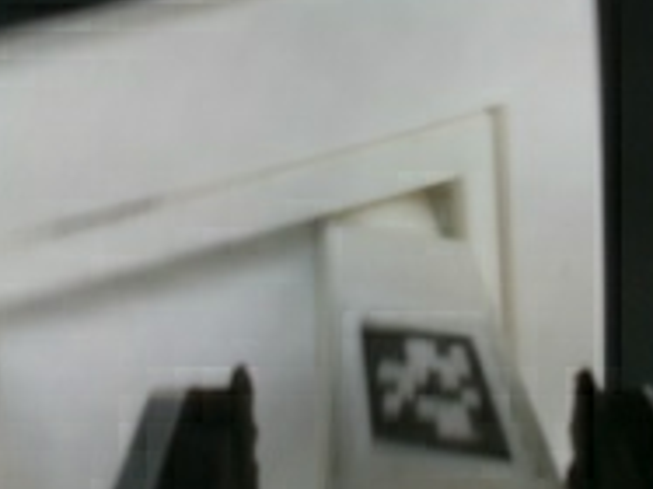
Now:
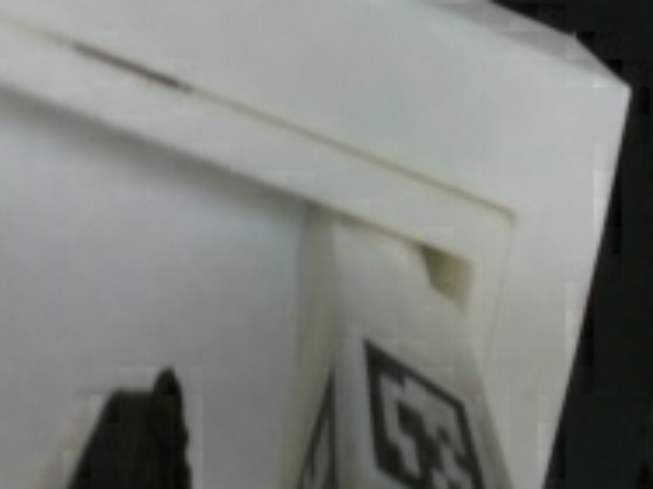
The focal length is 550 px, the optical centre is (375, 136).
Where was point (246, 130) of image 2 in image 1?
[218, 201]
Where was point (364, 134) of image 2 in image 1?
[329, 130]
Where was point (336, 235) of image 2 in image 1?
[330, 237]
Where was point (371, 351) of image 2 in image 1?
[361, 337]
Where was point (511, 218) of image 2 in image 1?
[493, 112]
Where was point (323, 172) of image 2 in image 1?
[299, 192]
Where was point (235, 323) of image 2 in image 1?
[273, 372]
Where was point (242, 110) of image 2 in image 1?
[210, 184]
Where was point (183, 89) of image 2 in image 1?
[153, 202]
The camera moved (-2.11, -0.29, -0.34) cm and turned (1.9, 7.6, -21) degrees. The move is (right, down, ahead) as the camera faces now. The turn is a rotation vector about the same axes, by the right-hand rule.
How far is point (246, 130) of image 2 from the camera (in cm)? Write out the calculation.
Match in image 1: (218, 201)
Lens distortion: small, but non-square pixels can throw off triangulation
Depth ≈ 10.9 cm
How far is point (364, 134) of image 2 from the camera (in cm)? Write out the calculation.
Match in image 1: (329, 130)
Lens distortion: small
Corrected for the turn = (329, 130) rotated by (-1.9, -7.6, 21) degrees = (258, 118)
Disparity in x = 258 − 364 = -106 px
Pixels from centre = 258 − 375 = -117 px
Depth = (focal length × move right − pixels from centre × move ahead) / disparity = (550 × (-2.11) − (-117) × (-0.34)) / (-106) = (-1160.5 − 39.78) / (-106) = -1200.28 / (-106) = 11.3 cm
